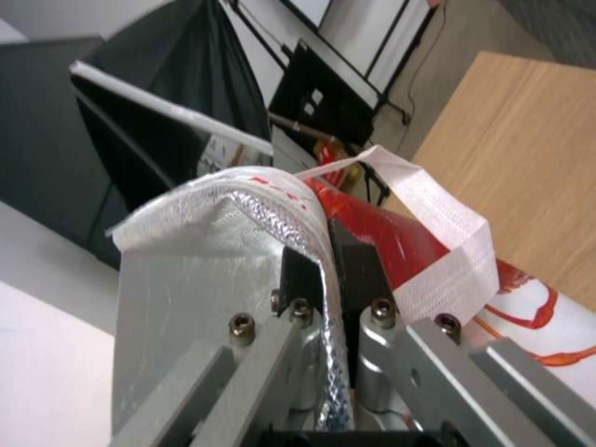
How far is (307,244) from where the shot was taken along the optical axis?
113 mm

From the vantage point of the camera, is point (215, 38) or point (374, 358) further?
point (215, 38)

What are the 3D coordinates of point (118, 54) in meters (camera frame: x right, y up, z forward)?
(-0.578, 0.409, 0.963)

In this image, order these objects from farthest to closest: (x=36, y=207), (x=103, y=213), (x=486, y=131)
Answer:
(x=103, y=213)
(x=36, y=207)
(x=486, y=131)

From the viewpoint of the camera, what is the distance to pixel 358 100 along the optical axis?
261.1 cm

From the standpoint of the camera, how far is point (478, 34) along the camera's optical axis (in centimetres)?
187.4

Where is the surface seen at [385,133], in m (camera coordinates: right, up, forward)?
(0.718, 0.558, 2.483)

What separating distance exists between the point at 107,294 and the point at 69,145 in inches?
12.01

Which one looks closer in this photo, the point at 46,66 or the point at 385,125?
the point at 46,66

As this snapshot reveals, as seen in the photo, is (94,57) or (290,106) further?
(290,106)

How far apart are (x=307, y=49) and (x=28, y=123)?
2.034 m

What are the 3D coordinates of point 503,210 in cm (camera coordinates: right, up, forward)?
(28.0, 1.3, 40.6)

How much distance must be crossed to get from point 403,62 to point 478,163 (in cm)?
242.3

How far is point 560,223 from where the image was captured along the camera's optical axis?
1.103 ft

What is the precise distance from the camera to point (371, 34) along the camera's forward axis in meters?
2.506

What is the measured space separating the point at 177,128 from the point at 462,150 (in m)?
0.960

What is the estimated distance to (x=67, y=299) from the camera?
73.5 centimetres

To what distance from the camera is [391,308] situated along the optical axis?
9.2 centimetres

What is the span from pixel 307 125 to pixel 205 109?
166.5 centimetres

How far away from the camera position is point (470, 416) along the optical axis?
0.203 feet

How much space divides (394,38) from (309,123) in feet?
2.896

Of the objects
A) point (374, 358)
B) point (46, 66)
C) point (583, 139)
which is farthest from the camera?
point (46, 66)

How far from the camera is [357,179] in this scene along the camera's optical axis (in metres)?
2.395
